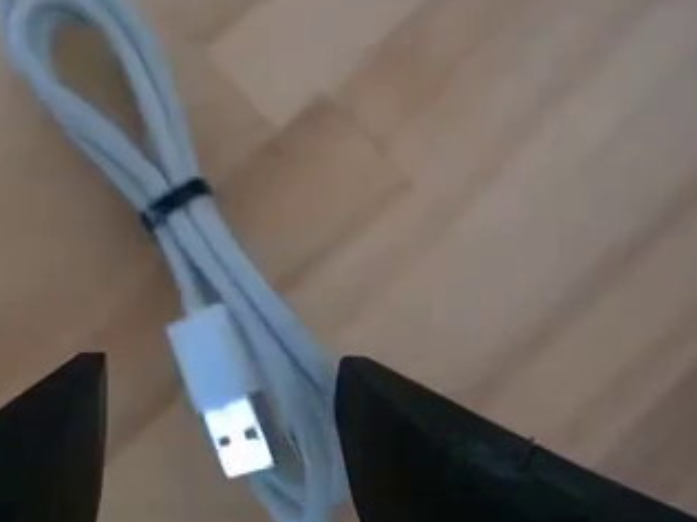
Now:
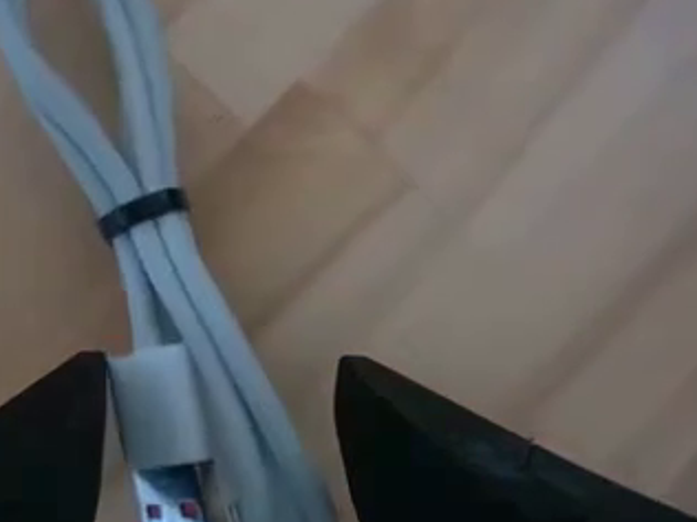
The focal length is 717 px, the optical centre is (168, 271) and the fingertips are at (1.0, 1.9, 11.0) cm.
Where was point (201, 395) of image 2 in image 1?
[246, 342]
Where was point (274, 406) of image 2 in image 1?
[311, 347]
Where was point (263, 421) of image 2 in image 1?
[303, 360]
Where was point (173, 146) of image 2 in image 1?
[192, 149]
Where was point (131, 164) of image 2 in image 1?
[158, 166]
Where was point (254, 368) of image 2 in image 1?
[289, 319]
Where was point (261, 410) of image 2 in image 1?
[300, 352]
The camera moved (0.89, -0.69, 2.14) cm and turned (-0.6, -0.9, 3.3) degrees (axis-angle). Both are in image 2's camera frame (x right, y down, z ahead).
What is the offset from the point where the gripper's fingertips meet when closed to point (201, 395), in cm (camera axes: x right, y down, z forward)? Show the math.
Match in image 1: (246, 342)
Lens distortion: small
Without the rotation = (246, 342) rotated by (0.6, 0.9, -3.3) degrees = (261, 330)
Shift in y = 330 - 395 = -65 px
Pixels from centre = 330 - 271 = 59 px
Depth = (focal length × move down - pixels from centre × move ahead) / shift = (717 × (-0.69) - 59 × 2.14) / (-65) = (-494.73 - 126.26) / (-65) = -620.99 / (-65) = 9.6 cm
Right of the camera = (x - centre x) × depth / focal length = (201 - 168) × 9.6 / 717 = 0.4 cm
Down from the camera = (y - centre y) × depth / focal length = (395 - 271) × 9.6 / 717 = 1.7 cm
Offset = (right, down, depth) - fingertips = (0.4, 1.7, 9.6) - (1.0, 1.9, 11.0) = (-0.6, -0.2, -1.4) cm
Between the fingers? yes
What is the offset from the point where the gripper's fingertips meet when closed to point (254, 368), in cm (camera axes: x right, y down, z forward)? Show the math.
Match in image 1: (289, 319)
Lens distortion: small
Without the rotation = (289, 319) rotated by (0.6, 0.9, -3.3) degrees = (303, 304)
Shift in y = 304 - 368 = -64 px
Pixels from centre = 304 - 271 = 33 px
Depth = (focal length × move down - pixels from centre × move ahead) / shift = (717 × (-0.69) - 33 × 2.14) / (-64) = (-494.73 - 70.62) / (-64) = -565.35 / (-64) = 8.8 cm
Right of the camera = (x - centre x) × depth / focal length = (254 - 168) × 8.8 / 717 = 1.1 cm
Down from the camera = (y - centre y) × depth / focal length = (368 - 271) × 8.8 / 717 = 1.2 cm
Offset = (right, down, depth) - fingertips = (1.1, 1.2, 8.8) - (1.0, 1.9, 11.0) = (0.1, -0.7, -2.2) cm
Between the fingers? maybe
